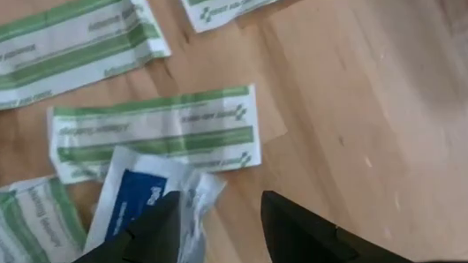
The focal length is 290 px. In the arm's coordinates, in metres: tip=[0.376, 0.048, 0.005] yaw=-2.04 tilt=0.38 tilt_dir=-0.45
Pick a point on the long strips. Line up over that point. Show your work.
Long strips: at (154, 133)
Where the gripper would land: (223, 196)
Gap right in the picture ≈ -0.028 m
Gap up in the picture ≈ 0.026 m
Picture right, in the arm's axes = (cos(yaw), sin(yaw)) = (cos(-2.04), sin(-2.04)) = (-0.452, -0.892)
Picture up, in the arm's axes = (-sin(yaw), cos(yaw)) = (0.892, -0.452)
Move = gap right × picture right + gap up × picture up = -0.028 × (-0.452, -0.892) + 0.026 × (0.892, -0.452) = (0.036, 0.013) m
Target = tip + move = (0.376, 0.048) + (0.036, 0.013) = (0.412, 0.061) m
Length of the move = √(0.036² + 0.013²) = 0.038 m
Already lined up (within 0.02 m)? 0.038 ≥ 0.02, so no
